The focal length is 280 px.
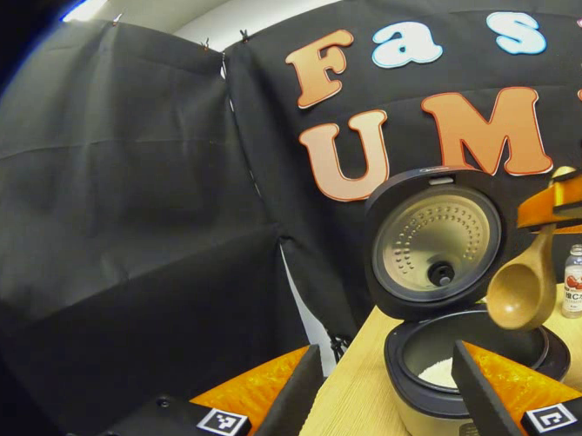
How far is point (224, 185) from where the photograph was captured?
3.200ft

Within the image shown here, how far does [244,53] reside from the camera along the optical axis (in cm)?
106.9

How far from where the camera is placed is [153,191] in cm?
74.0

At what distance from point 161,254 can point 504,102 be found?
3.517 ft

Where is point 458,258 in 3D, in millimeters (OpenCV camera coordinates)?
(247, 69, 357)

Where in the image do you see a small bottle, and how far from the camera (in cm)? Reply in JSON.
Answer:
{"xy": [576, 280], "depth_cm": 33.5}

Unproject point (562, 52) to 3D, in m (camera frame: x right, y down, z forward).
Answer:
(0.747, -0.638, 0.389)

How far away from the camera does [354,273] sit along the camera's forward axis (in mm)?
1007

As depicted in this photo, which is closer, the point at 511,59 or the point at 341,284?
the point at 511,59

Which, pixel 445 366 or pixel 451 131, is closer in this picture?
pixel 445 366

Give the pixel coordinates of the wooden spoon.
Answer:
(525, 290)

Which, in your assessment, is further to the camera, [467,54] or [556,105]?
[467,54]

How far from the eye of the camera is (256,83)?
1057 millimetres

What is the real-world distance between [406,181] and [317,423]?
17.96 inches

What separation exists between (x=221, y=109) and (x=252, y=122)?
0.153 m

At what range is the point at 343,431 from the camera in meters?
0.312

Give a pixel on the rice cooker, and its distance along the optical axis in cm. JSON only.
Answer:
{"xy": [423, 401], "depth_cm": 20.9}

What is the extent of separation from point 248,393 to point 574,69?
1068 millimetres

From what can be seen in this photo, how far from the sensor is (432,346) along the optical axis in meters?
0.346

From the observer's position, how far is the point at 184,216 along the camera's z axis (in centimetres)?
81.1
